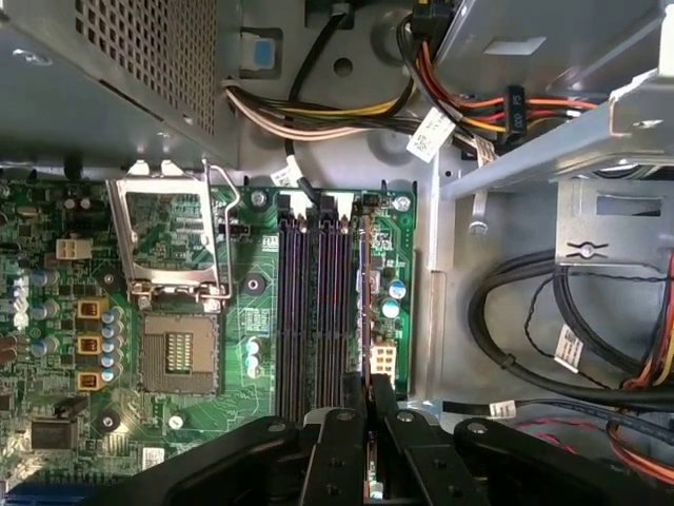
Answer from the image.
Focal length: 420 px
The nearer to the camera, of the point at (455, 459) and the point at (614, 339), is the point at (455, 459).
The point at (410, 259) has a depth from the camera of 21.2 cm.
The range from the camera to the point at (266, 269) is 21.3 cm.
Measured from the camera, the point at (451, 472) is 8.4 cm away.
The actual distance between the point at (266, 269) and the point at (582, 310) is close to 17.0 cm.
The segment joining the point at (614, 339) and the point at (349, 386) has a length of 16.1 cm.
